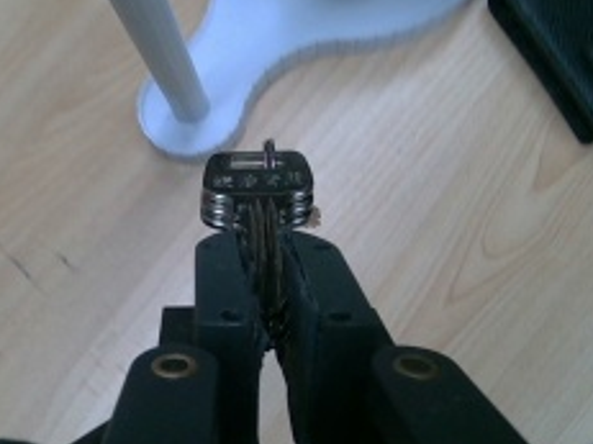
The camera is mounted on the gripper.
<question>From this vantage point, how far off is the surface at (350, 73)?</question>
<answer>12.4 inches.</answer>
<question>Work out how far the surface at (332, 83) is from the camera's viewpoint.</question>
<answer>12.3 inches.</answer>
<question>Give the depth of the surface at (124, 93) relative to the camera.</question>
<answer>12.3 inches.</answer>
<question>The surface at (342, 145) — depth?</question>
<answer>12.0 inches.</answer>
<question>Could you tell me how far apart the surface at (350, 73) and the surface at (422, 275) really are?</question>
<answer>4.5 inches.</answer>
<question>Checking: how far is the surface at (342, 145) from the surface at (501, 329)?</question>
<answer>4.8 inches.</answer>
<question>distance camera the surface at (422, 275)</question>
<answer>11.5 inches.</answer>
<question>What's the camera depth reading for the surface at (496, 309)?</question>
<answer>11.3 inches.</answer>
